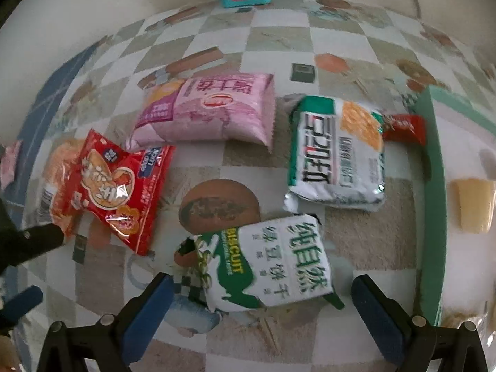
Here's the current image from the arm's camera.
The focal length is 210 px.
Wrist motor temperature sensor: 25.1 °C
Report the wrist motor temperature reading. 25.1 °C
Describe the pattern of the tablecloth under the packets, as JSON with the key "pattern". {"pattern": "checkered"}
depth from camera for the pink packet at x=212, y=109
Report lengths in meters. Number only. 0.106
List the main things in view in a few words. Snack packets, patterned tablecloth, green-edged white container, gripper jaws
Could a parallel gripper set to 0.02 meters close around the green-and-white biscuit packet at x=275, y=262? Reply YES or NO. NO
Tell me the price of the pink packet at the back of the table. I can't tell its price from the photo.
